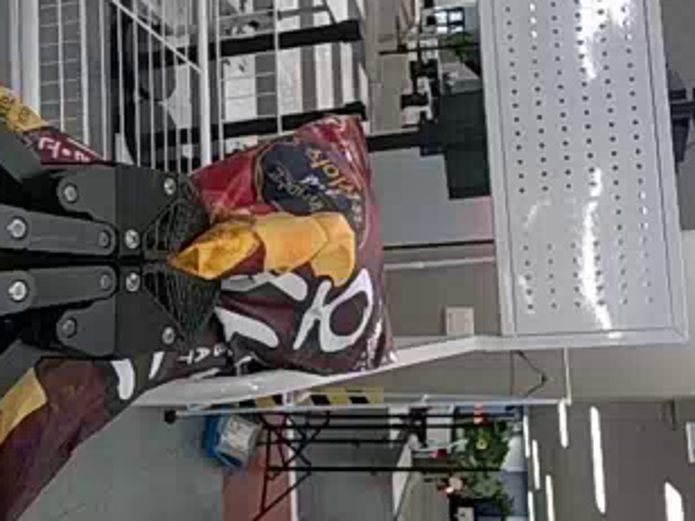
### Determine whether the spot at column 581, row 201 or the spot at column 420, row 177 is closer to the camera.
The spot at column 581, row 201.

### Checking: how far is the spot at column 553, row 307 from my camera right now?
52.4 centimeters.

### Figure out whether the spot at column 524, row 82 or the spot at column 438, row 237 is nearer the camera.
The spot at column 524, row 82.

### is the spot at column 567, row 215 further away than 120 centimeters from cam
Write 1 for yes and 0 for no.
0

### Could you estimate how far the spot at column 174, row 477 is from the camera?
206.1 centimeters.

